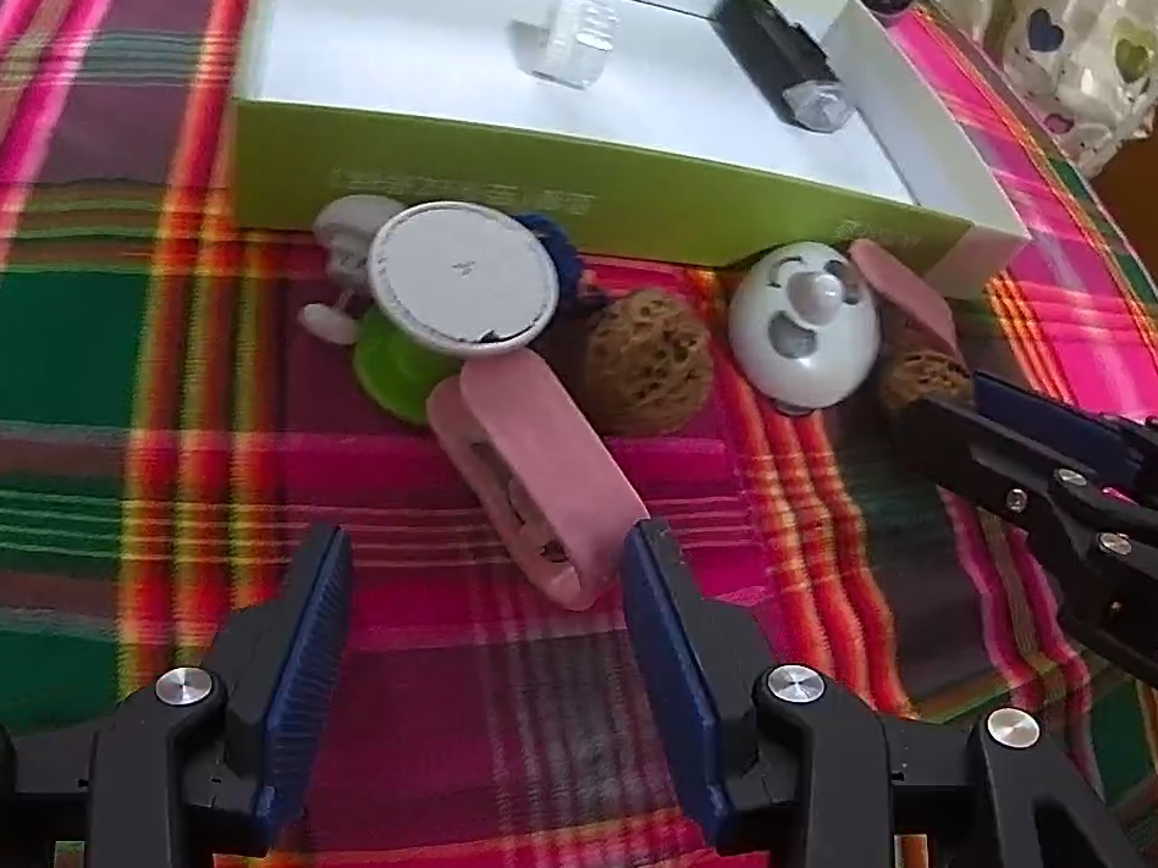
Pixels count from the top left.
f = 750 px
Does nudging the pink clip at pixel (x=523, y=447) on its left side, as the camera sees it, move it farther or closer, relative to the white round toy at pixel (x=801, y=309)?
Answer:
closer
If a vertical line is drawn on the image halfway between the white round toy and the white lid, is the white lid to its right or left?
Answer:
left
Zoomed in at the top of this image and scrolling down, which of the white round toy or the pink clip comes into view first?
Answer:
the white round toy
In top-left-origin pixel coordinates, is the y of the white lid minus the y of the pink clip negative or positive?
Answer:
negative
